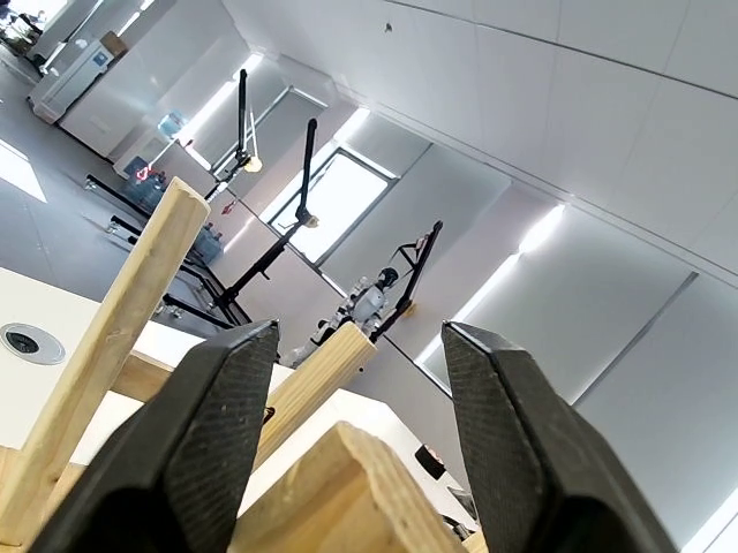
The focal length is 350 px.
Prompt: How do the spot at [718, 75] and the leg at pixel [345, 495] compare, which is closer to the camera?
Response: Between the spot at [718, 75] and the leg at pixel [345, 495], the one more in the foreground is the leg at pixel [345, 495].

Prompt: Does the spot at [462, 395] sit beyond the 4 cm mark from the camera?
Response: Yep.

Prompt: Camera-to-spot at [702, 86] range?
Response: As far as I can tell, the spot at [702, 86] is 147.5 cm from the camera.

